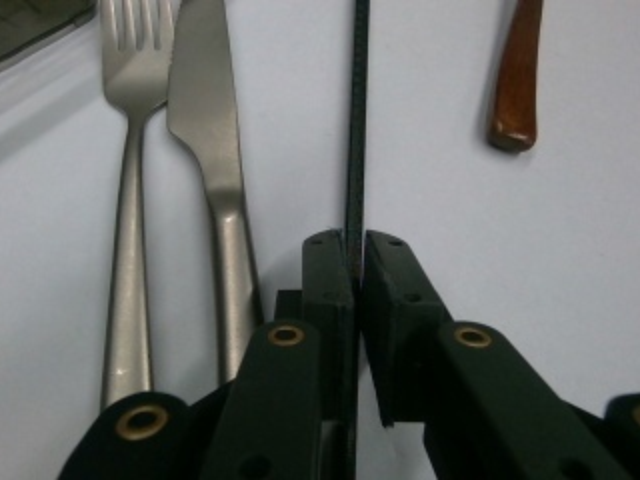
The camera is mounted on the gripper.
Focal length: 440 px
Query: Camera distance of the fork at <129, 201>, in centimeters?
Result: 11.7
Query: When you look at this photo, can you tell me which of the two, pixel <277, 67> or the knife at <213, 151>, is positioned farther away from the camera that took it?
Result: pixel <277, 67>
Query: Can you tell if the chopstick at <355, 121> is closer to the camera than pixel <111, 239>? (Y/N)
Result: N
Query: So how far away from us is pixel <3, 323> in this picture, in centimeters?
Result: 10.1
Query: nearer the camera? pixel <425, 303> or pixel <589, 359>
Result: pixel <425, 303>
Query: Taking depth into account, what's the distance between the fork at <129, 201> and the knife at <213, 151>, in centimeters?
Result: 2.8
